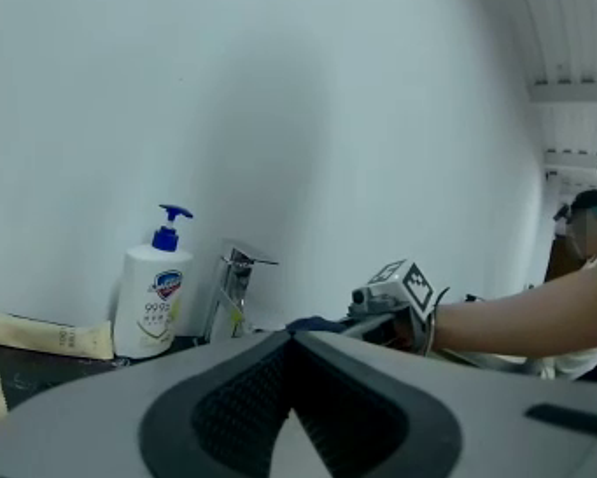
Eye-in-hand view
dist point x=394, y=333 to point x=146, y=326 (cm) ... 31
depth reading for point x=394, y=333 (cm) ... 33
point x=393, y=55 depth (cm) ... 55
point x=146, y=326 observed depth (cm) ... 30
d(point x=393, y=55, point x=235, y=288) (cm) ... 65
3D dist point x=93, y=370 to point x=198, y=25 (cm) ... 49
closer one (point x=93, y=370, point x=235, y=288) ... point x=93, y=370
